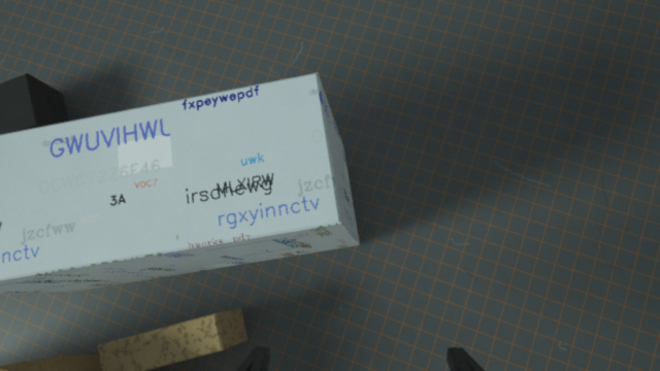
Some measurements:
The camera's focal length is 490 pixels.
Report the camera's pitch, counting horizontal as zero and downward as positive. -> about 77 degrees
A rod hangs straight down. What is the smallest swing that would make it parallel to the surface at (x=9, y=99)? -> about 90 degrees
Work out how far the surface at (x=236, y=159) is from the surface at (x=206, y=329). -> about 92 mm
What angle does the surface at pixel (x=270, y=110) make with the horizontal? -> about 0 degrees
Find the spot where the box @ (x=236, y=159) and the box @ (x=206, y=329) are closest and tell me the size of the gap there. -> about 23 mm
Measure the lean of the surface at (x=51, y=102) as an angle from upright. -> about 0 degrees
